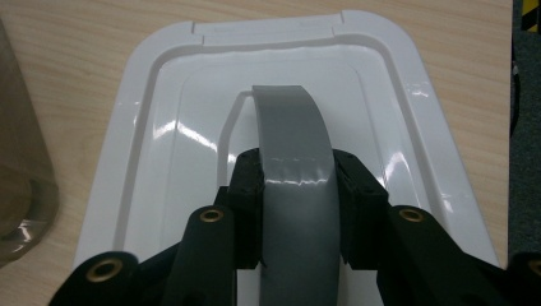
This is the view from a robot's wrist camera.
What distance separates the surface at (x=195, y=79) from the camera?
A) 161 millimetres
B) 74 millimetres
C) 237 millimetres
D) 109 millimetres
A)
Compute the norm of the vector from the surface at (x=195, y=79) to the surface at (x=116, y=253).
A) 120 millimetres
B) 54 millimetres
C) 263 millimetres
A)
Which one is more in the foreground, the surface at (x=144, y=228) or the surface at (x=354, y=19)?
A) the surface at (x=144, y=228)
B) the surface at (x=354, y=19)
A)
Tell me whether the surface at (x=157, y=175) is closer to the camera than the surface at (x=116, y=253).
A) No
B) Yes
A)
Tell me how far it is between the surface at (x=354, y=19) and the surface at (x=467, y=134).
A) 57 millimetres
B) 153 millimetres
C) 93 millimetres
C)
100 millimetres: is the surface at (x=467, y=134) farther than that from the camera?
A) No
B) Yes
B)
